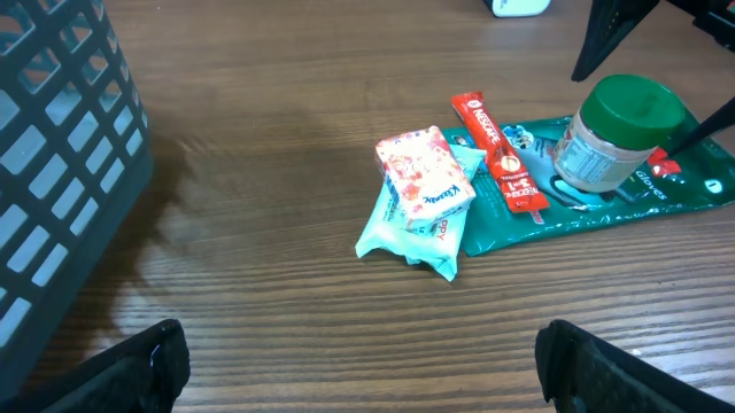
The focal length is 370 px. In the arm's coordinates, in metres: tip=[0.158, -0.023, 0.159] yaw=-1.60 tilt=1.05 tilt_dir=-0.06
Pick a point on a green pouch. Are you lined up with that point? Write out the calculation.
Green pouch: pixel (697, 189)
Spot straight below the gripper: (351, 410)
Error right in the picture ≈ 0.317 m
Error up in the picture ≈ 0.185 m
Picture right, in the arm's axes = (cos(yaw), sin(yaw)) = (cos(-1.60), sin(-1.60)) = (-0.029, -1.000)
Picture up, in the arm's axes = (-sin(yaw), cos(yaw)) = (1.000, -0.029)
Move = error right × picture right + error up × picture up = 0.317 × (-0.029, -1.000) + 0.185 × (1.000, -0.029) = (0.176, -0.322) m
Target = tip + move = (0.158, -0.023) + (0.176, -0.322) = (0.334, -0.345) m
Length of the move = √(0.176² + (-0.322)²) = 0.367 m
Lined up (within 0.02 m)? 0.367 ≥ 0.02, so no
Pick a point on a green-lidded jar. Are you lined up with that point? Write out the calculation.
Green-lidded jar: pixel (628, 116)
Spot straight below the gripper: (351, 410)
Error right in the picture ≈ 0.200 m
Error up in the picture ≈ 0.189 m
Picture right, in the arm's axes = (cos(yaw), sin(yaw)) = (cos(-1.60), sin(-1.60)) = (-0.029, -1.000)
Picture up, in the arm's axes = (-sin(yaw), cos(yaw)) = (1.000, -0.029)
Move = error right × picture right + error up × picture up = 0.200 × (-0.029, -1.000) + 0.189 × (1.000, -0.029) = (0.183, -0.205) m
Target = tip + move = (0.158, -0.023) + (0.183, -0.205) = (0.341, -0.228) m
Length of the move = √(0.183² + (-0.205)²) = 0.275 m
Lined up (within 0.02 m)? 0.275 ≥ 0.02, so no
